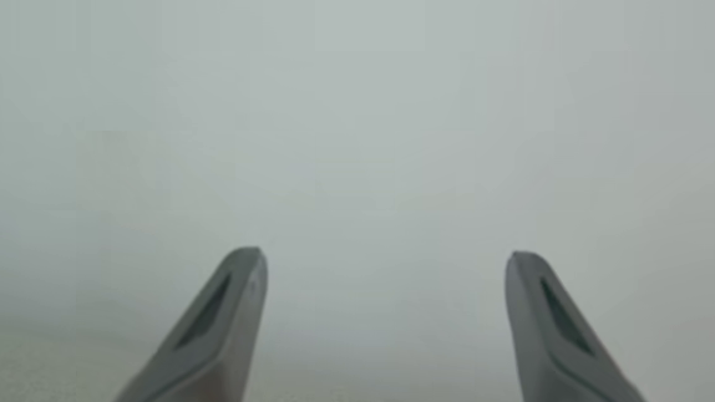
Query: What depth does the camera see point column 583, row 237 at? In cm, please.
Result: 60.7 cm
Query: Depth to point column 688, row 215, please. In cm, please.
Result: 57.6 cm
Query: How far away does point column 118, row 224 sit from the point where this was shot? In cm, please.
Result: 72.7 cm
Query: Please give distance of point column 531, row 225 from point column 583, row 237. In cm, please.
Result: 5.3 cm
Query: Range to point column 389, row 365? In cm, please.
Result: 72.3 cm
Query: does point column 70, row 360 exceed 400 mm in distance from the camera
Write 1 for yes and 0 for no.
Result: 1
